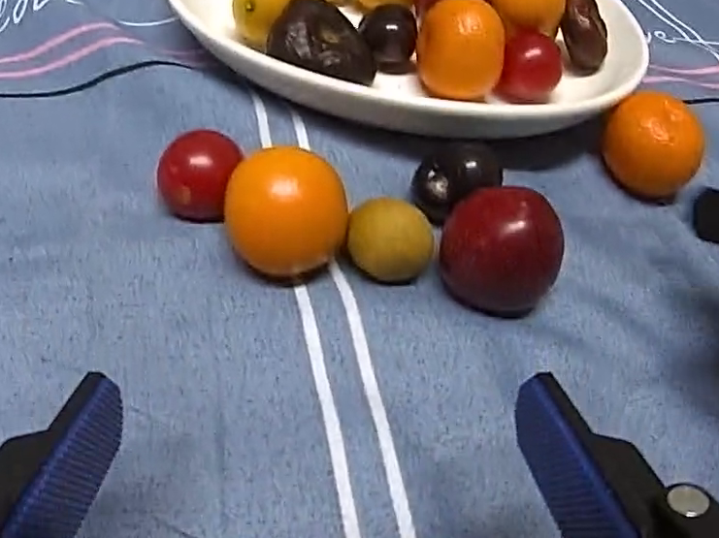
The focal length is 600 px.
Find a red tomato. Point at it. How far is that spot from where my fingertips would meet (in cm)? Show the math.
Where the fingertips would meet: at (314, 373), depth ~ 13.1 cm
Red tomato: at (198, 174), depth ~ 18.8 cm
Ahead = object depth - fingertip depth = 18.8 - 13.1 = 5.7 cm
Right of the fingertips ~ -3.7 cm
Down from the fingertips ~ -4.9 cm
Total distance = sqrt(ahead**2 + right**2 + down**2) = sqrt(5.7**2 + (-3.7)**2 + (-4.9)**2) = 8.4 cm
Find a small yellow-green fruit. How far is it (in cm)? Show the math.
Pixel: (390, 239)
Edges: (347, 235), (435, 247)
Apparent size = sqrt((435 - 347)**2 + (247 - 235)**2) = 89 px
Actual size ~ 2.8 cm
Depth = focal length * actual size / apparent size = 600 * 2.8 / 89 = 18.9 cm
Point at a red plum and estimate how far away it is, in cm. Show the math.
Pixel: (502, 251)
Edges: (485, 312), (517, 186)
Apparent size = sqrt((517 - 485)**2 + (312 - 186)**2) = 130 px
Actual size ~ 4.0 cm
Depth = focal length * actual size / apparent size = 600 * 4.0 / 130 = 18.5 cm
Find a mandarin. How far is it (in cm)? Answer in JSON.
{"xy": [654, 142], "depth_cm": 21.3}
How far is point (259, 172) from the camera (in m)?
0.174
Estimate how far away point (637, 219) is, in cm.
22.0
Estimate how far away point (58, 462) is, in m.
0.083
